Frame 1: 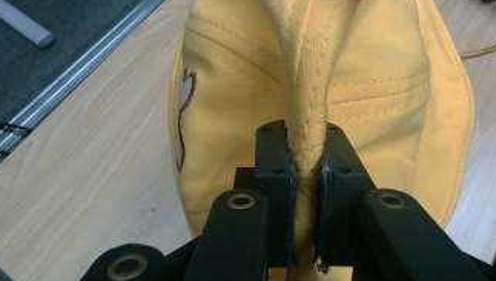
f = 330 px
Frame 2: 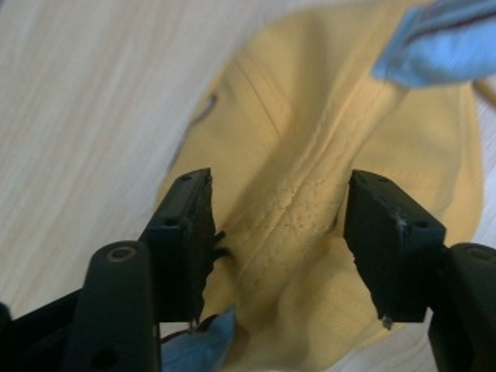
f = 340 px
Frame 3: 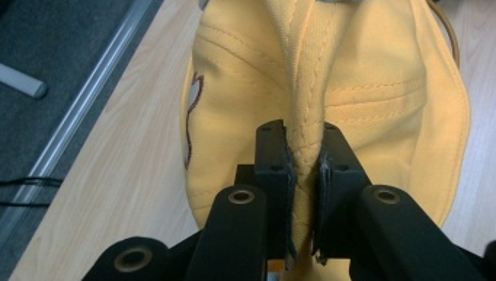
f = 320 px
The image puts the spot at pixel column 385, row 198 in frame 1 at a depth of 75 mm.
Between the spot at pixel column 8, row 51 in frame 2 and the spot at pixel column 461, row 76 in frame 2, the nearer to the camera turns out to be the spot at pixel column 461, row 76 in frame 2.
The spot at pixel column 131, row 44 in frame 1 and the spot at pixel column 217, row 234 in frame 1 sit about 486 mm from each other.
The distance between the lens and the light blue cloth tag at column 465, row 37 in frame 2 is 89 mm.
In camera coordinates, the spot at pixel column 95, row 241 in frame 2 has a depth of 253 mm.
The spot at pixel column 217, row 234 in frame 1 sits 65 mm from the camera.
